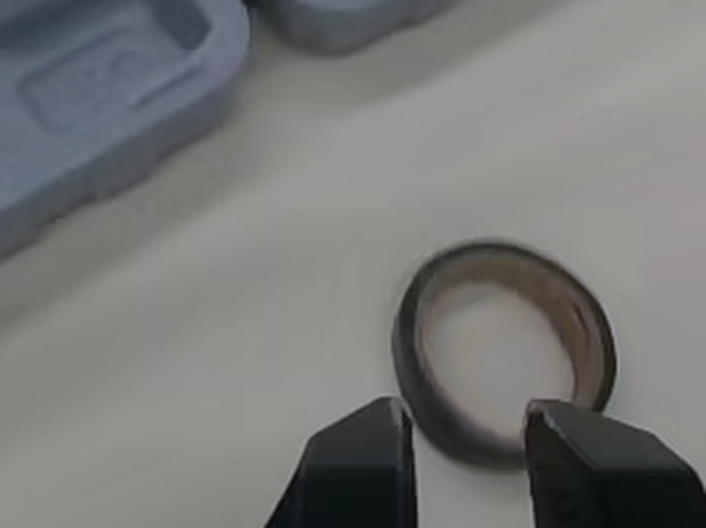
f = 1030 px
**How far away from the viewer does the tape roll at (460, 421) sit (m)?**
~0.180 m

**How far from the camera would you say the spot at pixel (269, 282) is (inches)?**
~7.5 in

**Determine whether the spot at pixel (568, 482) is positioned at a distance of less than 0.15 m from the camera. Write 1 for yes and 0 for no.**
1

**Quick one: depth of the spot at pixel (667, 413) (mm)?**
~191 mm

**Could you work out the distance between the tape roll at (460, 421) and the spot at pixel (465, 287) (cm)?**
~2.8 cm

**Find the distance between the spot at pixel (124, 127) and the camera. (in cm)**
~17.9 cm

